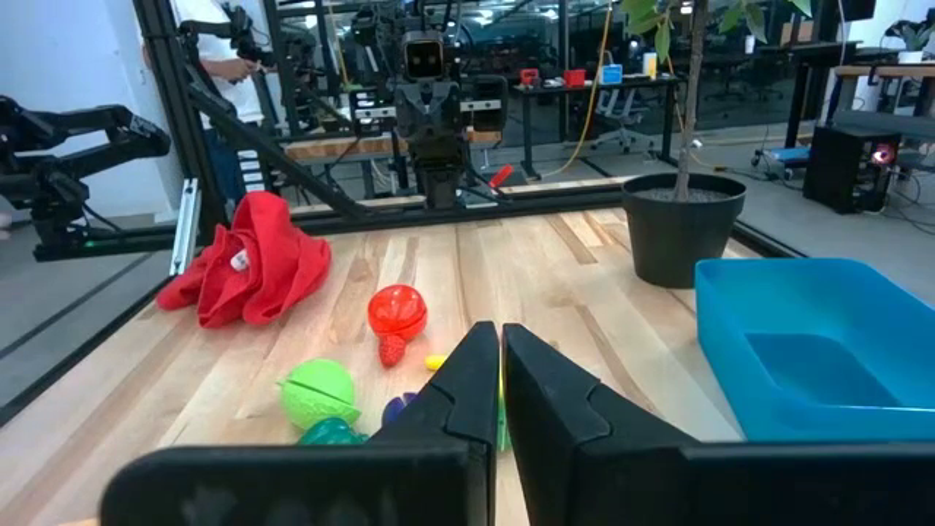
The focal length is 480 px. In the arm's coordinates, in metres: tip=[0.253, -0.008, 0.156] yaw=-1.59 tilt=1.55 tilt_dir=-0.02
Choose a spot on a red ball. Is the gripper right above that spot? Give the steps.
Red ball: at (398, 311)
Going straight down, the gripper lands: below the image
Offset right in the image ≈ -0.080 m
Offset up in the image ≈ 0.285 m
Image right, in the arm's axes = (cos(yaw), sin(yaw)) = (cos(-1.59), sin(-1.59)) = (-0.019, -1.000)
Image up, in the arm's axes = (-sin(yaw), cos(yaw)) = (1.000, -0.019)
Move = offset right × image right + offset up × image up = -0.080 × (-0.019, -1.000) + 0.285 × (1.000, -0.019) = (0.287, 0.075) m
New position = tip + move = (0.253, -0.008) + (0.287, 0.075) = (0.540, 0.067) m
Length of the move = √(0.287² + 0.075²) = 0.297 m
Lined up (within 0.02 m)? 0.297 ≥ 0.02, so no
